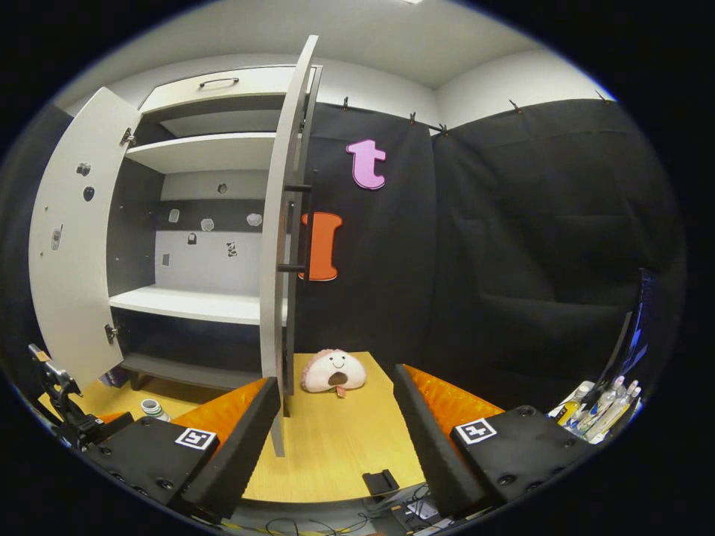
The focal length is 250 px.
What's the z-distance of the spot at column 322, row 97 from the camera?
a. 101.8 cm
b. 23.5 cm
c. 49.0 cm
a

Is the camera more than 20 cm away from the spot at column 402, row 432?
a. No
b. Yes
b

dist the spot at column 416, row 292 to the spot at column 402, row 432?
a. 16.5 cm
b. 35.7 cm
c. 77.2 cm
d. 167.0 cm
c

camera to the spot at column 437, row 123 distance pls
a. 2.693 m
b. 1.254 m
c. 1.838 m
b

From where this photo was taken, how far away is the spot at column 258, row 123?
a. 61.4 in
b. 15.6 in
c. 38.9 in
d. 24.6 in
d

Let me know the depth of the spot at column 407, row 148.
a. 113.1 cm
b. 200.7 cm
a

